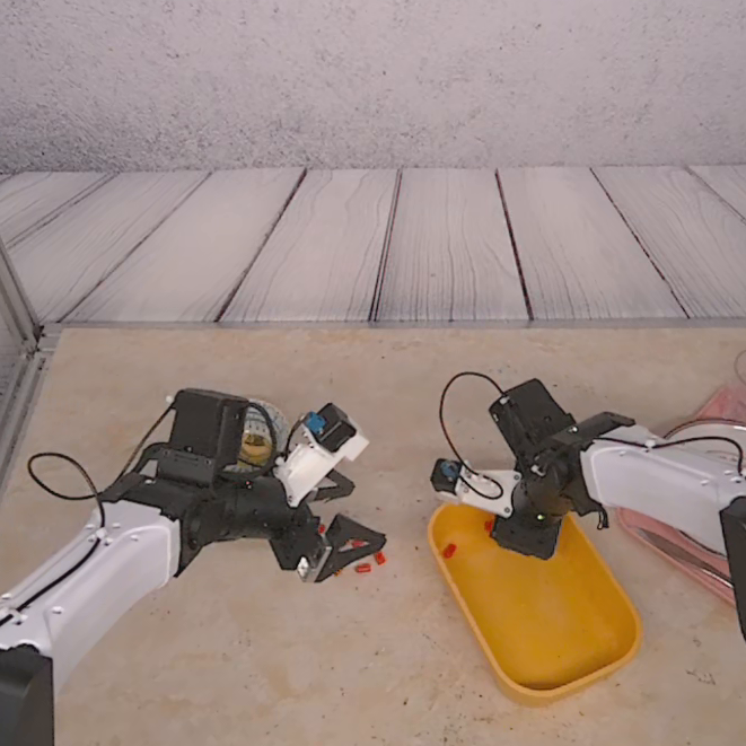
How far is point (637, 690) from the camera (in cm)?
88.9
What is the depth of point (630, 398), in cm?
115.4
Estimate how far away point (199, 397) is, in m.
0.71
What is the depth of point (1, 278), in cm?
117.4
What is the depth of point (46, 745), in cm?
46.6
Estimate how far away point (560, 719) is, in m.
0.87
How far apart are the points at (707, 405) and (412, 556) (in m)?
0.45
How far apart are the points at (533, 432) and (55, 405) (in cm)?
68.8
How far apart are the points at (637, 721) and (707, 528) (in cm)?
36.3
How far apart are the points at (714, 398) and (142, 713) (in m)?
0.80
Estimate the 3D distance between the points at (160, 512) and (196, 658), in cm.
35.5
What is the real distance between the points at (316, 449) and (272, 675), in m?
0.30
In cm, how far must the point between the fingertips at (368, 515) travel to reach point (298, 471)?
11.1
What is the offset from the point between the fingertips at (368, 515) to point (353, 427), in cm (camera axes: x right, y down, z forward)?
-1.2, -9.1, -7.9
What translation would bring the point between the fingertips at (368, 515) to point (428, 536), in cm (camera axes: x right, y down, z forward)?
6.4, 3.9, 9.9
